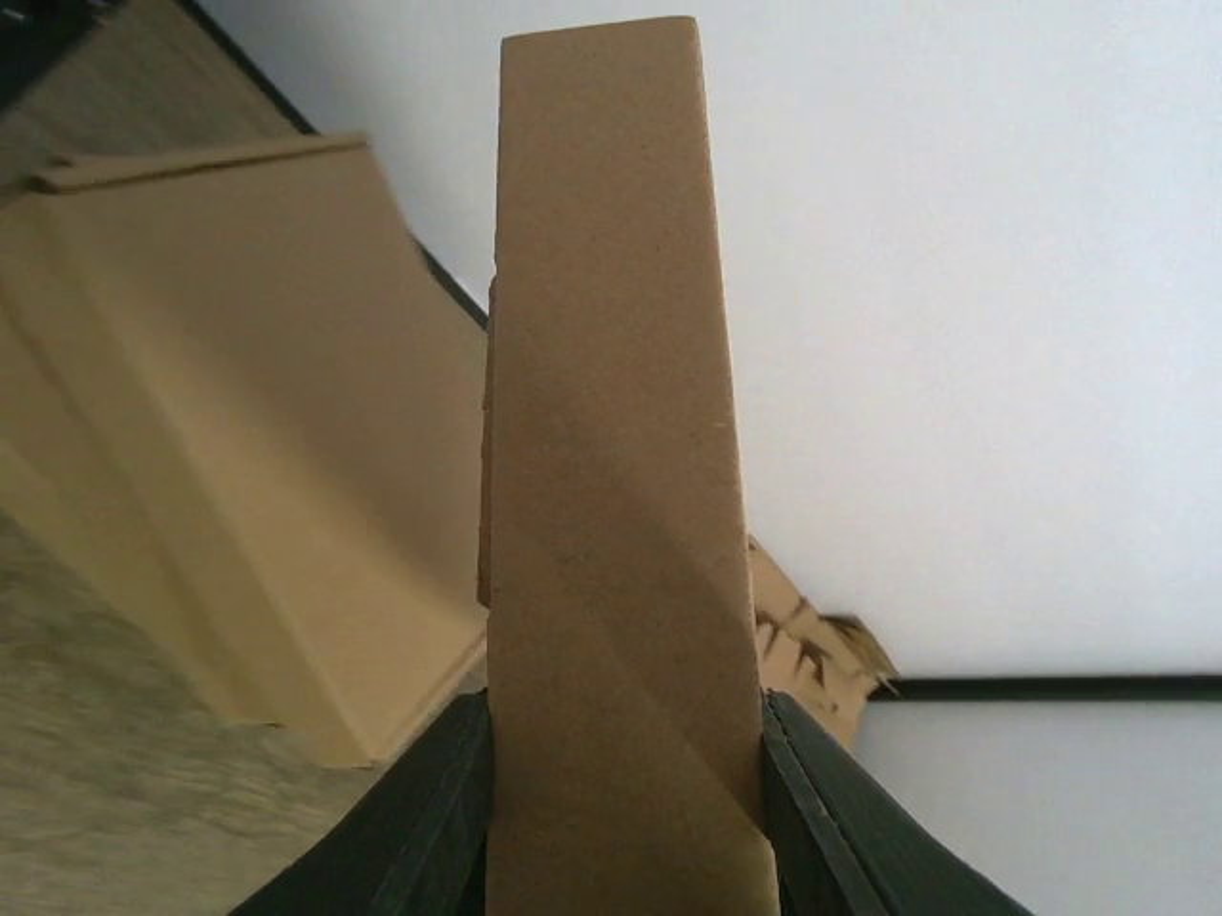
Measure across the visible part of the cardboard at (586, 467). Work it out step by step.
Real span ≈ 3.1 cm
Endpoints: (491, 467), (737, 467)
Span in pixels = 737 − 491 = 246 px
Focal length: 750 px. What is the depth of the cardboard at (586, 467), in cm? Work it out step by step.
Distance from the camera = focal length × real span / span in pixels = 750 × 3.1 / 246 = 9.5 cm
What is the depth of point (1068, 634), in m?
0.89
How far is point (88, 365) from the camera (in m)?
0.21
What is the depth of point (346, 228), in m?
0.28
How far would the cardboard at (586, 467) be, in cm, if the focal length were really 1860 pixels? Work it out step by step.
Distance from the camera = focal length × real span / span in pixels = 1860 × 3.1 / 246 = 23.4 cm
